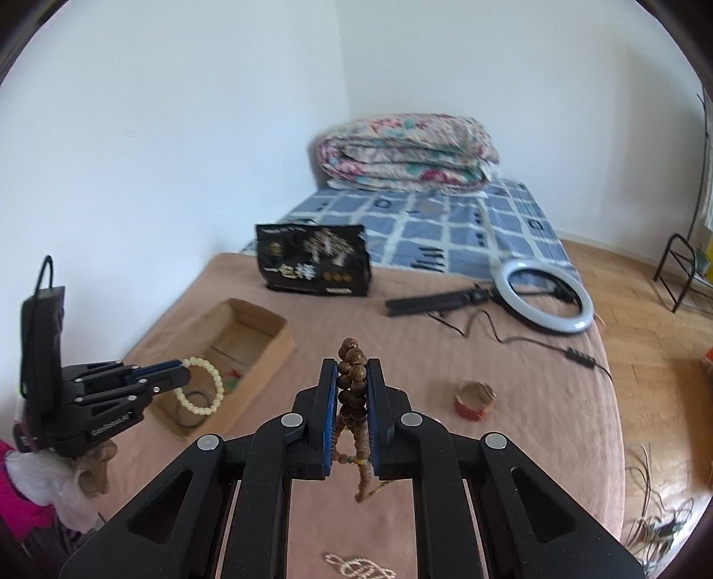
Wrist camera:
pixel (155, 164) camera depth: 46 cm
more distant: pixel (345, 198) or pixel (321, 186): Pixel (321, 186)
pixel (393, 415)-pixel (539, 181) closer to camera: Pixel (393, 415)
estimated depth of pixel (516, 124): 104 cm
